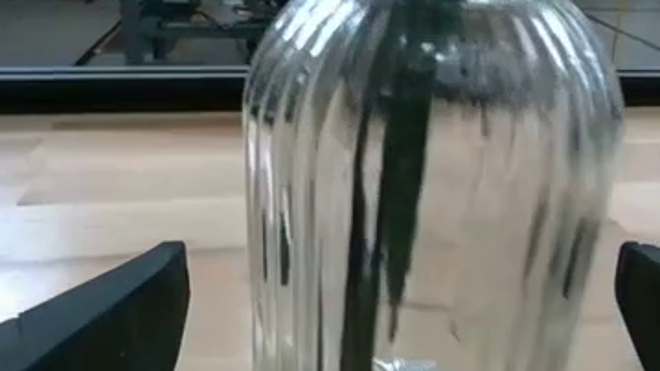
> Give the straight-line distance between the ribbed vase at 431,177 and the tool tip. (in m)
0.033 m
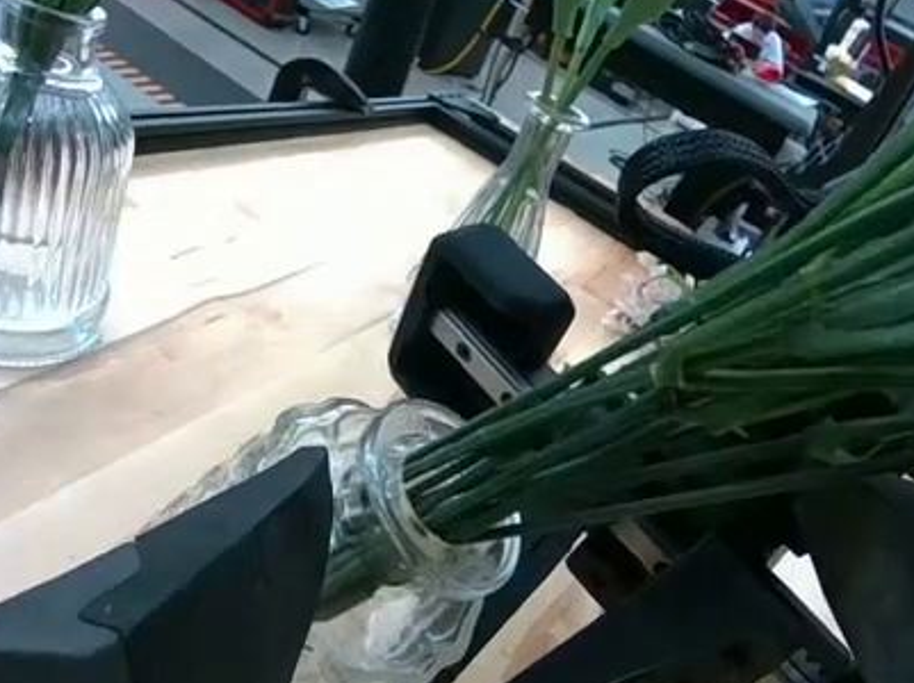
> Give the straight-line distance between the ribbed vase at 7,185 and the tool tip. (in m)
0.235 m
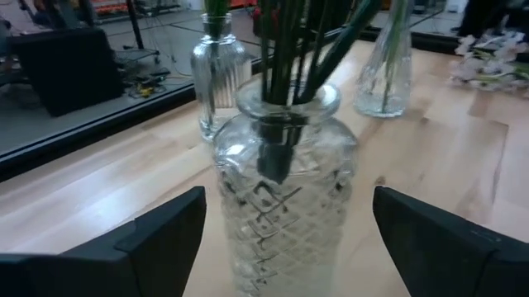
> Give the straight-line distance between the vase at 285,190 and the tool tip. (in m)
0.015 m
